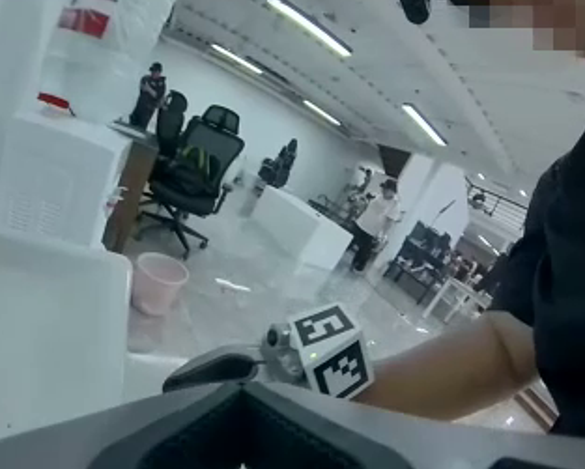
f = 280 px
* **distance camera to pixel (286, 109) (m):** 5.57
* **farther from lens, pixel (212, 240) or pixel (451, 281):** pixel (451, 281)
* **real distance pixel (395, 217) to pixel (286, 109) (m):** 3.01
